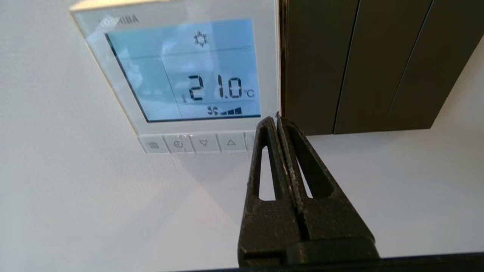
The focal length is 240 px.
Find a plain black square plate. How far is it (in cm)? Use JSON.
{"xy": [321, 64], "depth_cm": 11.3}
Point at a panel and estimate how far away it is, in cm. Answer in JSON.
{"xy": [181, 75], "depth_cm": 11.7}
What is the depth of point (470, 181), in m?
0.174
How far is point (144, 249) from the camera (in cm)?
26.2
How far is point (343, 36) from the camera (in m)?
0.104
